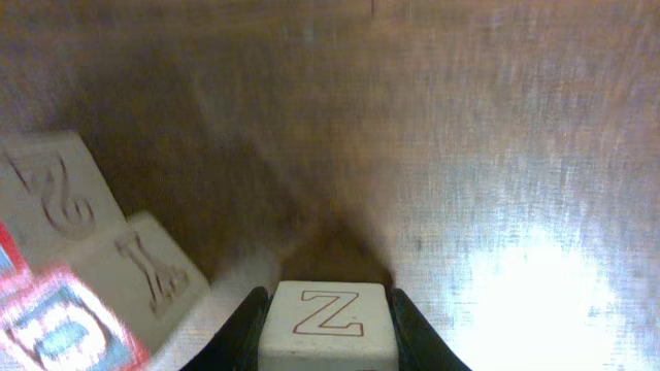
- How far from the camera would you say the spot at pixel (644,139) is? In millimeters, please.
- That's 84 mm.
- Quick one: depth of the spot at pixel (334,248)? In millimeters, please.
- It's roughly 97 mm from the lens.
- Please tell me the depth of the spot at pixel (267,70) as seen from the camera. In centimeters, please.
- Maybe 8.7 cm.
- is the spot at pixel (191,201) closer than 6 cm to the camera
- no
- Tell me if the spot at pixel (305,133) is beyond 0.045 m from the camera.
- yes
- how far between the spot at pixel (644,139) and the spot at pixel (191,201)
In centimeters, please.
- Best guess: 12.1 cm.
